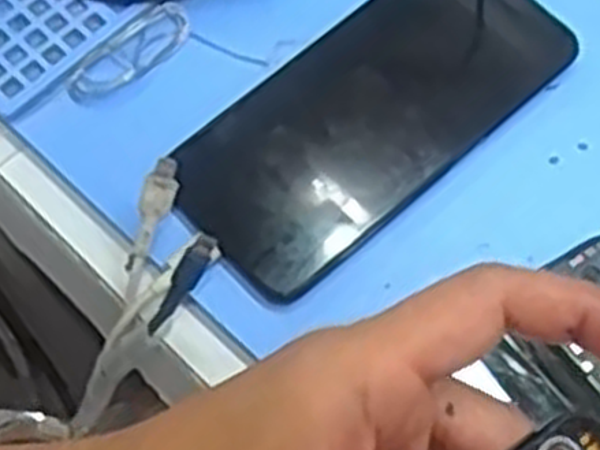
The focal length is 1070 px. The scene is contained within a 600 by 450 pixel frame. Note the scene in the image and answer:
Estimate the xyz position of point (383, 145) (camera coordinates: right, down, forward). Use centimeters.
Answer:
(3.1, -2.9, 39.9)

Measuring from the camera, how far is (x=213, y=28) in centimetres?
43.1

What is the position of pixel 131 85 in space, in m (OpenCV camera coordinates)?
(-0.065, -0.054, 0.419)

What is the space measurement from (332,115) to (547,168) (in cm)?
8.5

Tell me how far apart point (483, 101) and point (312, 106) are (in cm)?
6.5

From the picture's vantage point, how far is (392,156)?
1.308ft

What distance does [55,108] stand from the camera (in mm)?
415

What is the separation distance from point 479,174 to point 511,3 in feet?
0.237

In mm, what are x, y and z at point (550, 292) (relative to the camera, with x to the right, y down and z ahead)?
(62, 17, 264)

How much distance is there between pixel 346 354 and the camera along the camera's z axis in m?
0.255

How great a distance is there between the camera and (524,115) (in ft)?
1.363

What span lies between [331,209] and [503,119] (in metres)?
0.078

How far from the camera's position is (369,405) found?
9.91 inches

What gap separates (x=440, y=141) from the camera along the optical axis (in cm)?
40.2

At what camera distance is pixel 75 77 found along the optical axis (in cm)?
41.9

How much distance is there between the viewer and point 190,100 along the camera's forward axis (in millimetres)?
421

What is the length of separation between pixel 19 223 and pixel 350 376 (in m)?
0.319
